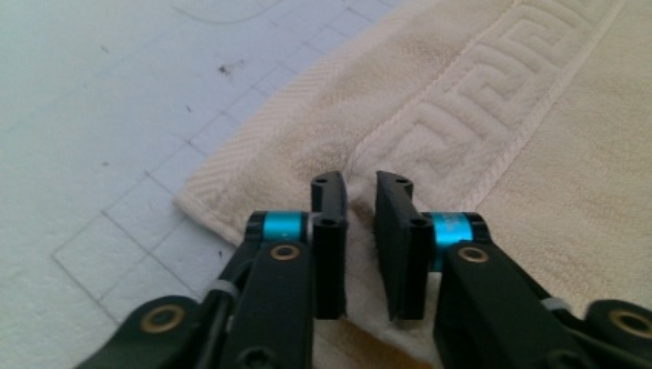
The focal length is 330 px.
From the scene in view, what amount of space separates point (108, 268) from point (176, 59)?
99 millimetres

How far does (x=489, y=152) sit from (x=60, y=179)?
163 mm

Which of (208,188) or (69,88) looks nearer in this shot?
(208,188)

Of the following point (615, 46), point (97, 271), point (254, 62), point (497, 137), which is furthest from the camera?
point (615, 46)

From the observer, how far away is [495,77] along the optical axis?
0.535 ft

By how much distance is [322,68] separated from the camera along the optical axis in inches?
6.23

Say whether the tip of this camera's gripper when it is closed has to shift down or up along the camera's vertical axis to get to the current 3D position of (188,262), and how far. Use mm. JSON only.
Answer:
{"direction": "down", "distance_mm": 19}

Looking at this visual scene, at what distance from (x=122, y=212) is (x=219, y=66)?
0.260 ft

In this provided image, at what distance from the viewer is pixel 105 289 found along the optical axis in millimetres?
106

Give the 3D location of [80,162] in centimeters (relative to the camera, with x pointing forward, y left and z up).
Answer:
(12.7, 9.4, 0.9)

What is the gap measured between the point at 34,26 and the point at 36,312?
139mm

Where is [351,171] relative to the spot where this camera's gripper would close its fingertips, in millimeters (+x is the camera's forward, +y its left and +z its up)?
(3, 1, 12)

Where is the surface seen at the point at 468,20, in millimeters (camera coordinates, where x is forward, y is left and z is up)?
(183, -78, 90)

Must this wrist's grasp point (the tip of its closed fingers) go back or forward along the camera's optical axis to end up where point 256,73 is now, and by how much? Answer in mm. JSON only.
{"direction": "forward", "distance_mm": 43}

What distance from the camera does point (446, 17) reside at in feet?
0.596

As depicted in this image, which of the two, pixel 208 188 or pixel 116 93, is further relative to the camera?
pixel 116 93

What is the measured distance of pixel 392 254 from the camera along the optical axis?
86mm

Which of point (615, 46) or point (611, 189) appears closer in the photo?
point (611, 189)

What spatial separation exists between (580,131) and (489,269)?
122 mm

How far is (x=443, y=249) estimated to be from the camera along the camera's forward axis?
0.079 m

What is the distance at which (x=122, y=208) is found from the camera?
11.9 cm

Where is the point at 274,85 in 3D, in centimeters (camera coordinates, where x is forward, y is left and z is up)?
(15.4, 2.4, 4.6)

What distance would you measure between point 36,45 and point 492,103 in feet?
0.697

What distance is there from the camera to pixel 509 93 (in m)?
0.158

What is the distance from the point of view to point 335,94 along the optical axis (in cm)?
14.4

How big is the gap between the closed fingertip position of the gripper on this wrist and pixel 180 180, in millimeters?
67

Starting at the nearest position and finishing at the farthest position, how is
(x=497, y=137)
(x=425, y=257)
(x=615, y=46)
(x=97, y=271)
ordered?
1. (x=425, y=257)
2. (x=97, y=271)
3. (x=497, y=137)
4. (x=615, y=46)
